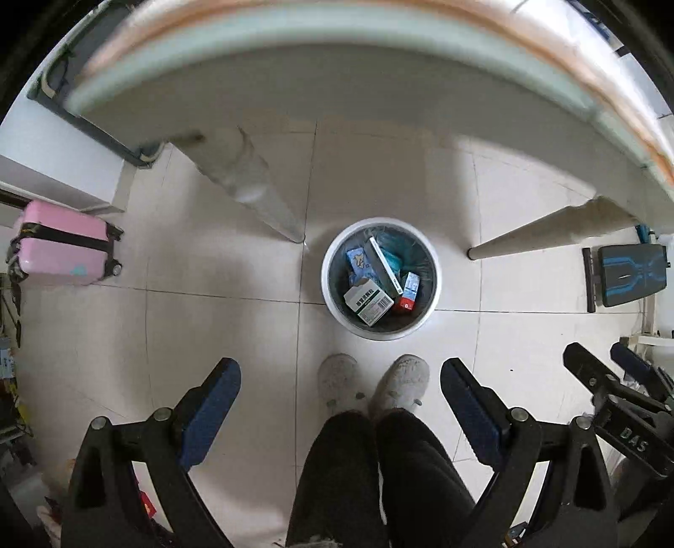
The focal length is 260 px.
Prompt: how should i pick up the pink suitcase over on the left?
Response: get a firm hold of its handle or grip both sides, and watch out for it rolling on its wheels.

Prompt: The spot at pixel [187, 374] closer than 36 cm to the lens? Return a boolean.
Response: false

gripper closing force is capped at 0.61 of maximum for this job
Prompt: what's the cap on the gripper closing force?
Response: 0.61 of maximum

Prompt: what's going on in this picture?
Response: someone in dark trousers and light shoes is standing in front of a round bin with small boxes in it, near a table and a pink suitcase.

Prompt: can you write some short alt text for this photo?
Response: a top-down fisheye view of a person's legs and feet on pale tiles, with black gripper-like arms on both sides and a table edge above.

